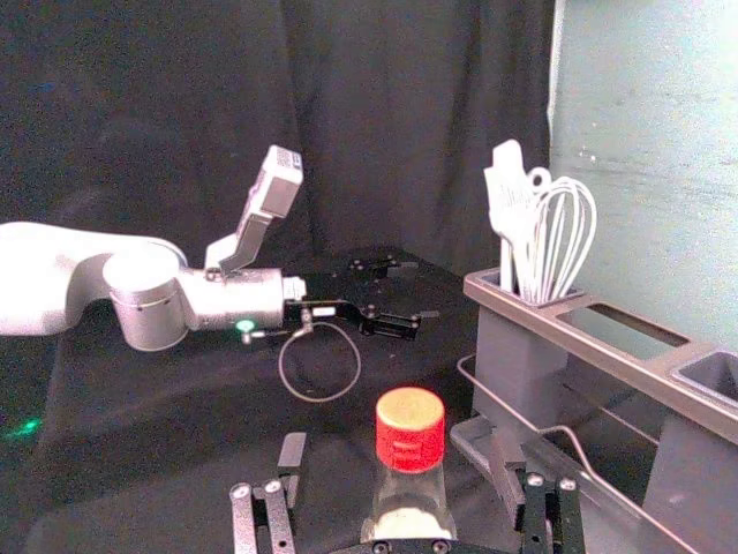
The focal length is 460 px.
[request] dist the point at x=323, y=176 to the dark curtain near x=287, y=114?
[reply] 130 millimeters
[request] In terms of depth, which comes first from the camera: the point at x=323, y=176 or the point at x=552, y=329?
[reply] the point at x=552, y=329
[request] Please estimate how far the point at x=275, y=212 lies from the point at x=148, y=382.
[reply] 285 millimeters
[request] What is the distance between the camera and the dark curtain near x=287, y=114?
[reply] 767 millimeters
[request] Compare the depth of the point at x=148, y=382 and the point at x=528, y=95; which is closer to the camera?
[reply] the point at x=148, y=382
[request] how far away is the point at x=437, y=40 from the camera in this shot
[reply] 808 millimeters
